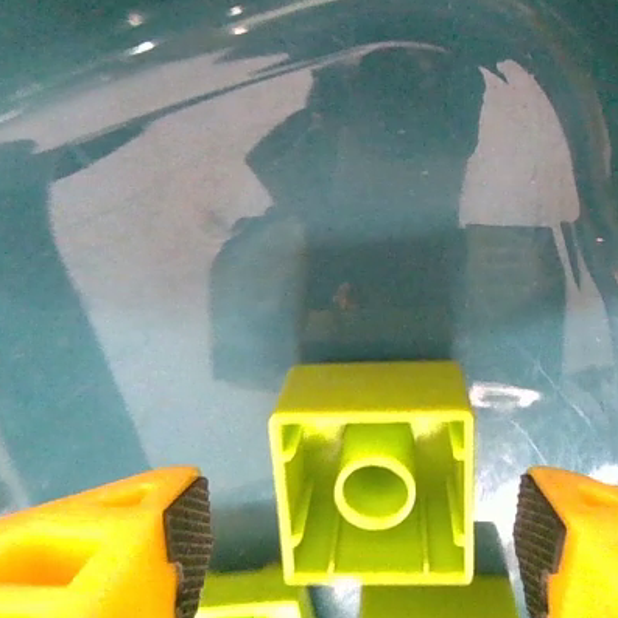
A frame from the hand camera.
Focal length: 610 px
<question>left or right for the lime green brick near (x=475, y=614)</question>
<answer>right</answer>
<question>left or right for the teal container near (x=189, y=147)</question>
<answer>left</answer>
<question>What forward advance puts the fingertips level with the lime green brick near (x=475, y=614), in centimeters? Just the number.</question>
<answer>0.9</answer>
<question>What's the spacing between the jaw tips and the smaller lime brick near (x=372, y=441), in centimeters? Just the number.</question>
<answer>1.1</answer>
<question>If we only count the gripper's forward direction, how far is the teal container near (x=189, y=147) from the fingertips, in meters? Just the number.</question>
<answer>0.036</answer>
